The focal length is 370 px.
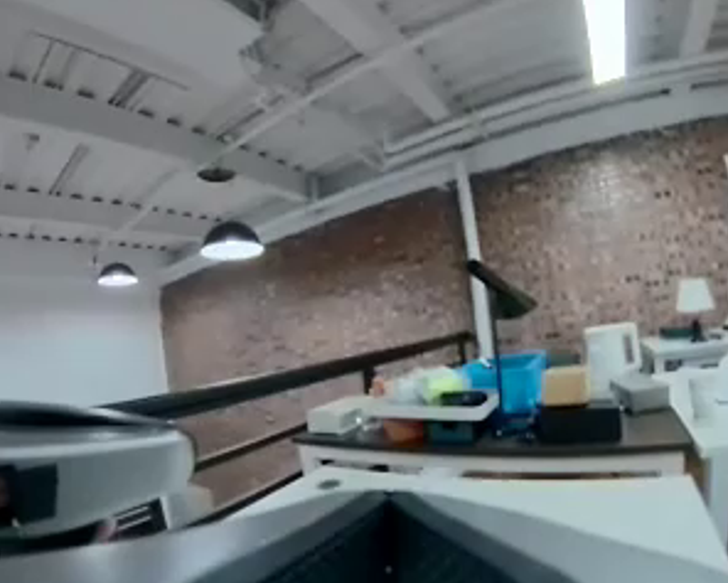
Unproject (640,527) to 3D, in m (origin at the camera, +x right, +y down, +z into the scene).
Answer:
(0.377, 0.322, 0.372)

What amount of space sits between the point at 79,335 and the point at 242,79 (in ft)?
16.658

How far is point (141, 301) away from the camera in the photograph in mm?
5900

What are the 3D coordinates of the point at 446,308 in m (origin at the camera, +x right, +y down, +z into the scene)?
(0.745, 0.152, 3.282)

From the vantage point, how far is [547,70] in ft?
8.366

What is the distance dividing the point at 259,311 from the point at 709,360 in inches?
179.79

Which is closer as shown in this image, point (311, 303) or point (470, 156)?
point (470, 156)

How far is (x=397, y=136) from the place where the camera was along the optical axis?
342.3cm

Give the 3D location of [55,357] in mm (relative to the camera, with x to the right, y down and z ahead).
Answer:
(-4613, 923, 4616)

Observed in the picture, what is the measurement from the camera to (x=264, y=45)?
7.068 ft

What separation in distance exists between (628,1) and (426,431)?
9.222 feet

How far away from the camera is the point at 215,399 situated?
1.095 m

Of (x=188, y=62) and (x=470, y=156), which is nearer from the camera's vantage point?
(x=188, y=62)

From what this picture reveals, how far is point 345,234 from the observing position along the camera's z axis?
3965 millimetres

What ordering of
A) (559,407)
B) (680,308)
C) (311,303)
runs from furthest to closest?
(311,303)
(680,308)
(559,407)

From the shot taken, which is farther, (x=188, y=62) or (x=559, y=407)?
(x=188, y=62)

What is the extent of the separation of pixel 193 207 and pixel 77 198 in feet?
4.742

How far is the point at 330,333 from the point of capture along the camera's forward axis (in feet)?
13.223

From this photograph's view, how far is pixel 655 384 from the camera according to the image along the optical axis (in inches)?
33.05

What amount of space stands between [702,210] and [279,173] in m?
3.802

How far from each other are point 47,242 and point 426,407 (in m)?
6.266

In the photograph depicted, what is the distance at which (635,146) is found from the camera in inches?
92.96

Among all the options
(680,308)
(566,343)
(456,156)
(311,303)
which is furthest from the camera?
(311,303)
